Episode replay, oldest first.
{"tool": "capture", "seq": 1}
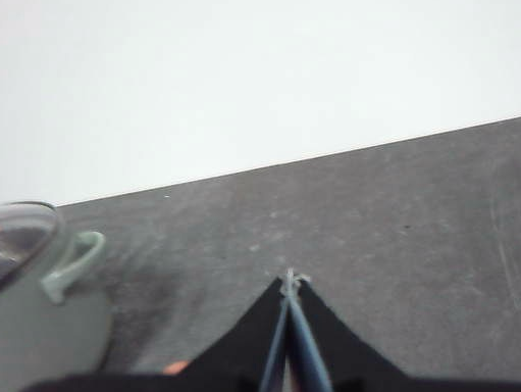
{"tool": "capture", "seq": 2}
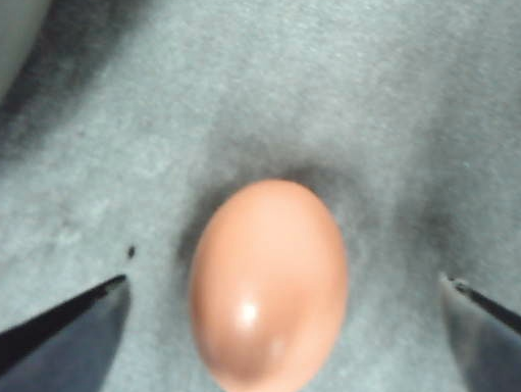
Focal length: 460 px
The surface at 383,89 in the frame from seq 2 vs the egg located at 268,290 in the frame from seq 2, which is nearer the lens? The egg located at 268,290 in the frame from seq 2 is closer.
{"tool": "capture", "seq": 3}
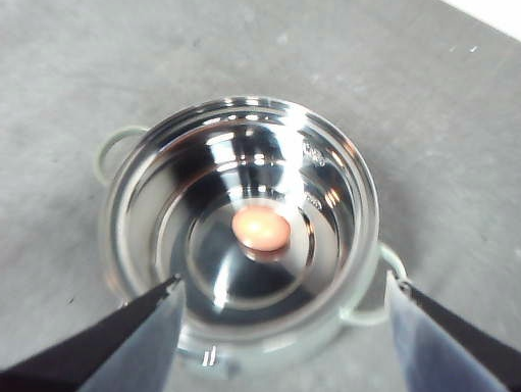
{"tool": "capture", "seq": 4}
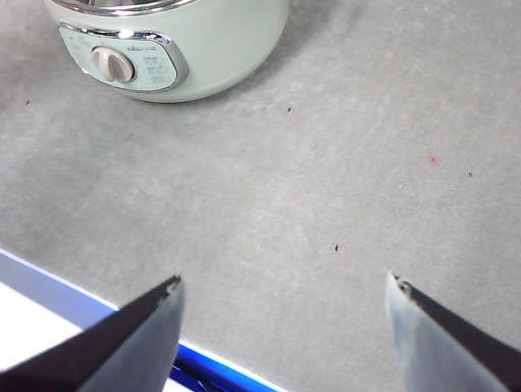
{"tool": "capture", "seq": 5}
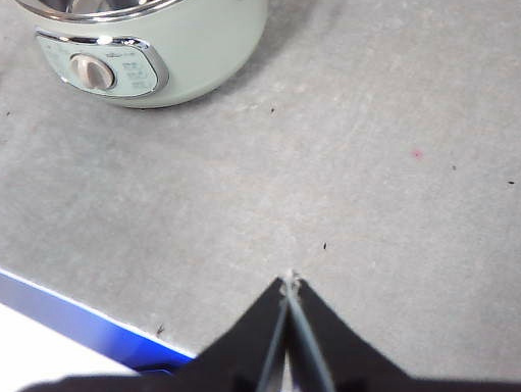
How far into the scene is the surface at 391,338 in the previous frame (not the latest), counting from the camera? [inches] 14.6 inches or so.
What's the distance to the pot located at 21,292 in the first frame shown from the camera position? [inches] Looks like 13.7 inches.
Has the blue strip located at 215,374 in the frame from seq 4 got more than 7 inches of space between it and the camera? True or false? True
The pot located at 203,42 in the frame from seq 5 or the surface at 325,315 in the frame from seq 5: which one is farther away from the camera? Farther: the pot located at 203,42 in the frame from seq 5
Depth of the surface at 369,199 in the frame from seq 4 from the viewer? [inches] The camera is 16.9 inches from the surface at 369,199 in the frame from seq 4.
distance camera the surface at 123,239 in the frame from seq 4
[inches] It's about 17.6 inches away.
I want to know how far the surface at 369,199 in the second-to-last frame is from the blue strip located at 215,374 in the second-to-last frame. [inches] ~8.1 inches
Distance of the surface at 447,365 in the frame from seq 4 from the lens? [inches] It's 3.7 inches away.
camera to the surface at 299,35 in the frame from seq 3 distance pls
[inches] The surface at 299,35 in the frame from seq 3 sits about 24.8 inches away.
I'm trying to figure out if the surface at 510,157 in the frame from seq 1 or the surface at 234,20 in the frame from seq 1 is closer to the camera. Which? The surface at 510,157 in the frame from seq 1 sits closer.
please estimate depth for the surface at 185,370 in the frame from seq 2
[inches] About 5.9 inches.
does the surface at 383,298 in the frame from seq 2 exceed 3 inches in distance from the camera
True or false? True
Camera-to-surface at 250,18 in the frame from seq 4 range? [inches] Its depth is about 17.1 inches.
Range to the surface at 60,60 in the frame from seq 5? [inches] The depth is 17.2 inches.
